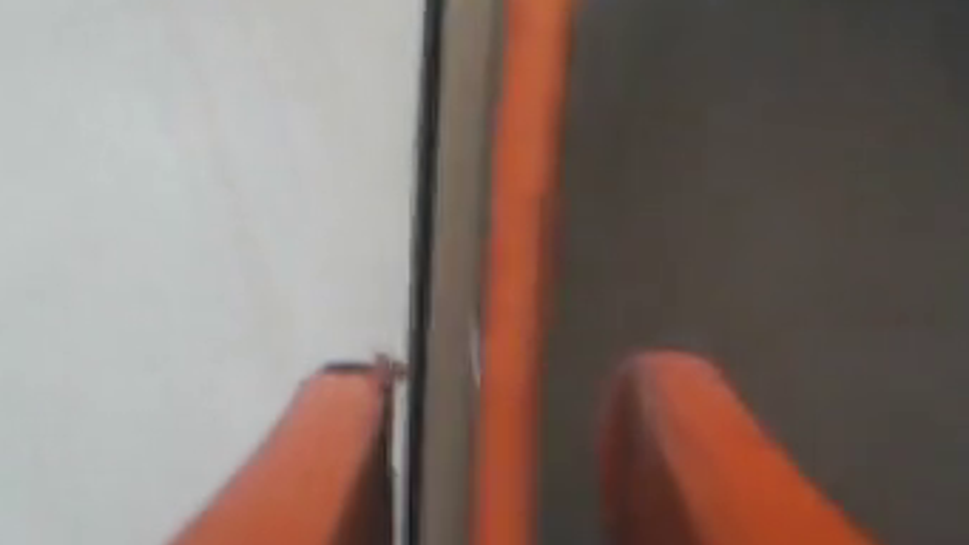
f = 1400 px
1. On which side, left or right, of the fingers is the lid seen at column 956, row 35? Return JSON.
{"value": "right"}
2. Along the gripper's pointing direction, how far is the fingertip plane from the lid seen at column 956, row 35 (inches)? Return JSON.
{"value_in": 2.8}
